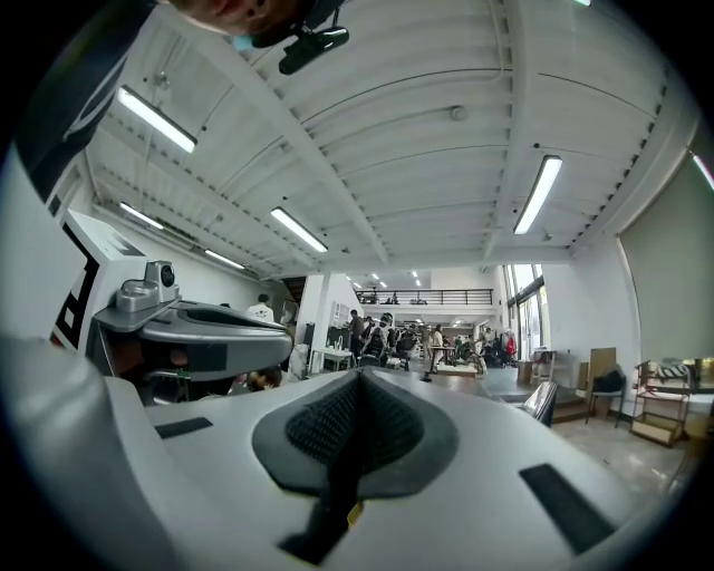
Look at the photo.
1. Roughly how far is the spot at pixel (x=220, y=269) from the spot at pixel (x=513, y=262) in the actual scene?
24 feet
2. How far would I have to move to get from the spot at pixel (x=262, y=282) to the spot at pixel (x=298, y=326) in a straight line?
7 feet
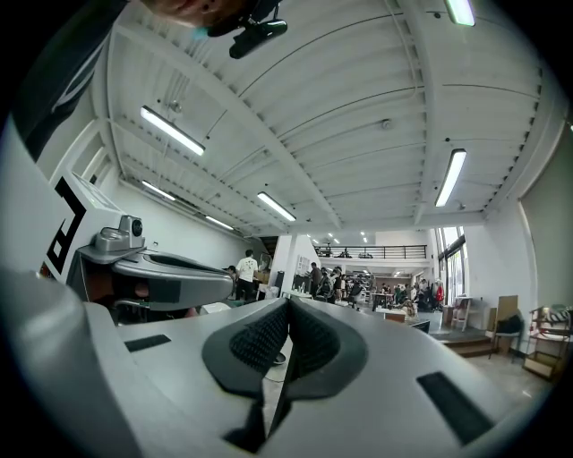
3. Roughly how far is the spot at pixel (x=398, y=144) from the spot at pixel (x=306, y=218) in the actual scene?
10 feet
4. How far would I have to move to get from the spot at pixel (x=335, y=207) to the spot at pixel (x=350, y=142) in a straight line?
6 feet
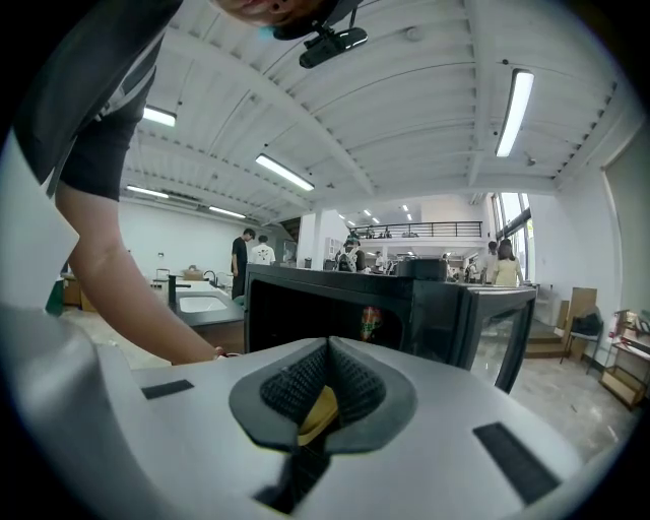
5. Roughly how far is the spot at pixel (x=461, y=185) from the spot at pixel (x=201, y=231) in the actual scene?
23 feet
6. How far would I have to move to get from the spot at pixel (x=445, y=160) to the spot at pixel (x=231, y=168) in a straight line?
13 feet
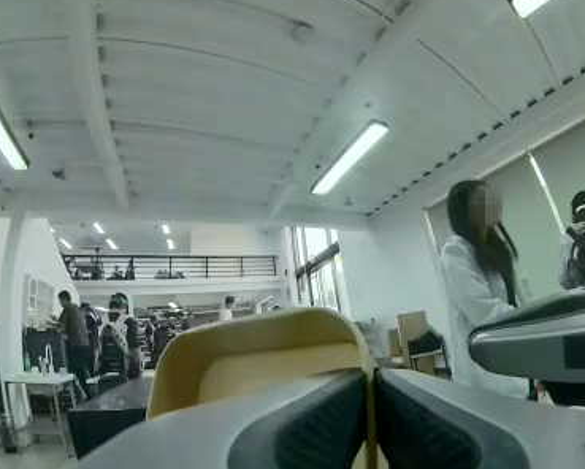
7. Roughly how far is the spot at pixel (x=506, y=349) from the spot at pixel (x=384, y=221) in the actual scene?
15 feet
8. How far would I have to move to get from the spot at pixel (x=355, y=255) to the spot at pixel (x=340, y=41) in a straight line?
13 feet
